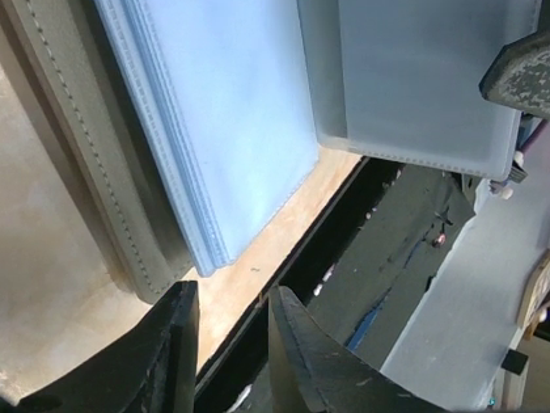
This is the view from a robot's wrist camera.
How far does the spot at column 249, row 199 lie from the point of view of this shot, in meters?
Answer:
About 0.160 m
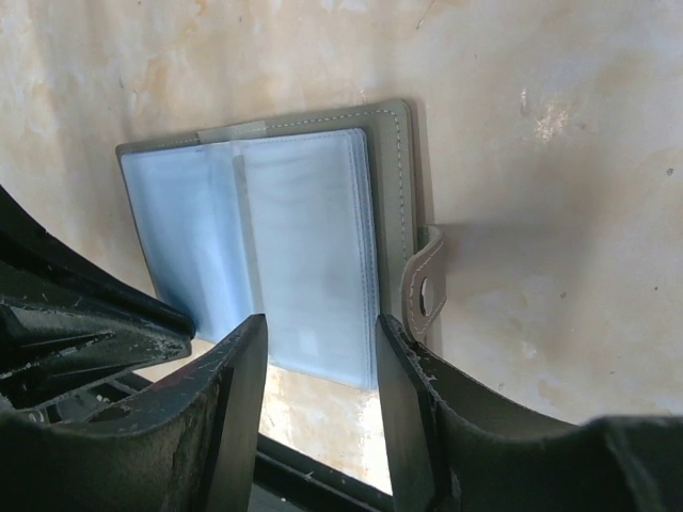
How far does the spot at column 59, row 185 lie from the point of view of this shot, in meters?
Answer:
About 0.290 m
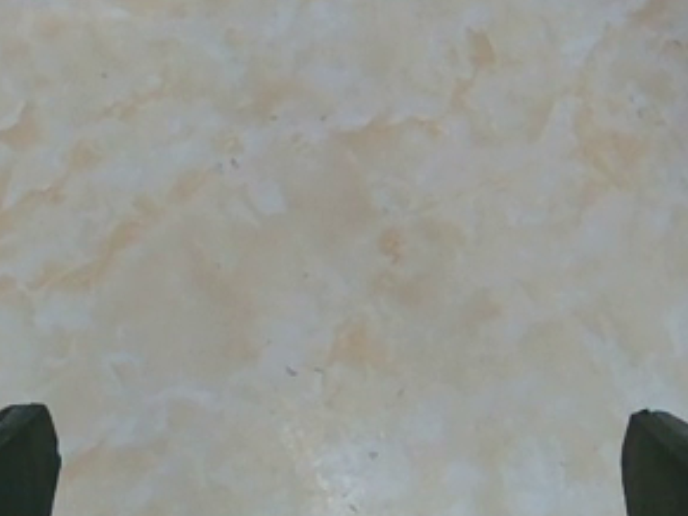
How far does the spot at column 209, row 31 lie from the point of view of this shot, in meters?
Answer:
About 0.433 m
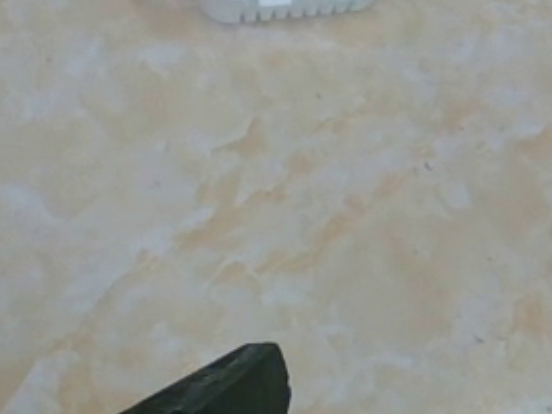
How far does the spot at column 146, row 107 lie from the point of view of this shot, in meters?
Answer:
About 0.434 m
